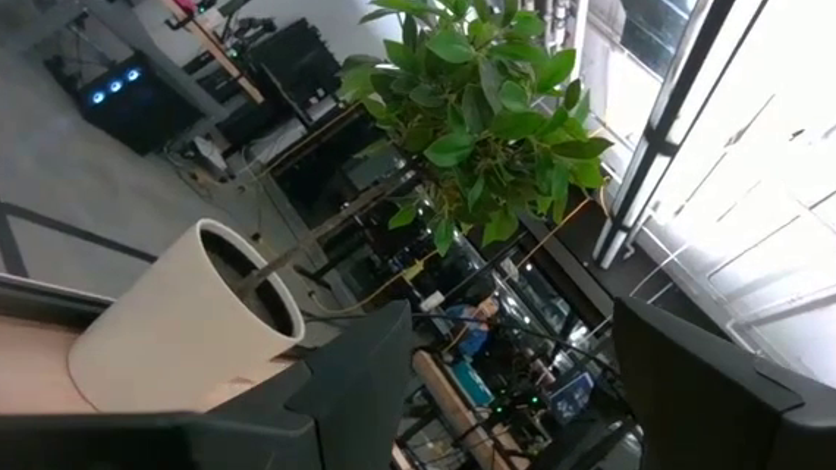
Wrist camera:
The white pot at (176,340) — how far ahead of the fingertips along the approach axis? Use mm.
Looks like 214 mm.

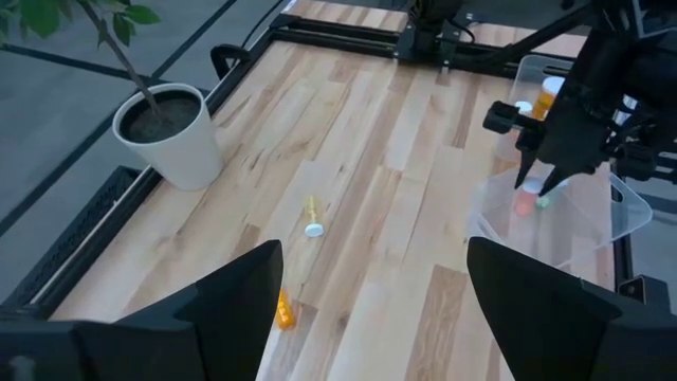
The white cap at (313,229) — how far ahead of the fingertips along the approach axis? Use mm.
Looks like 373 mm.

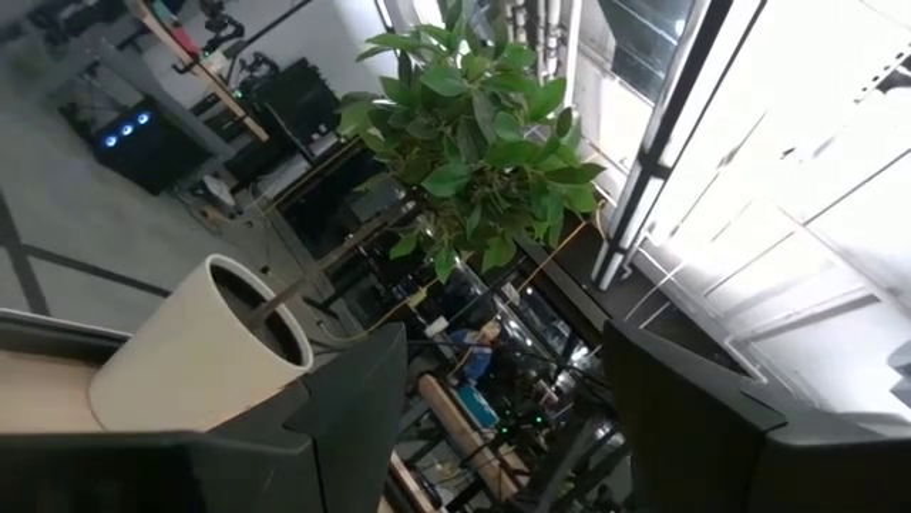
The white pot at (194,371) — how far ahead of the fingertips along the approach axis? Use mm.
Looks like 215 mm.

